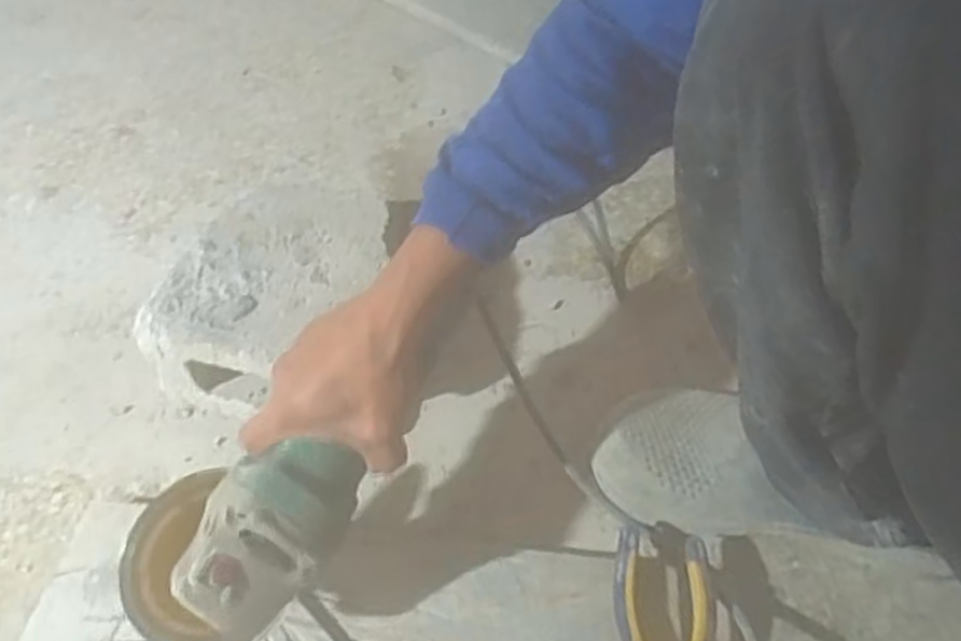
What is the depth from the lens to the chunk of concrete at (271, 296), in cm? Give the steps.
Opposite edges: (363, 193), (175, 403)
Physical size across the view ≈ 24.4 cm
Apparent size = sqrt((363 - 175)^2 + (403 - 193)^2) = 282 px
Focal length ≈ 800 px
Distance from the camera = focal length * physical size / apparent size = 800 * 24.4 / 282 = 69.2 cm
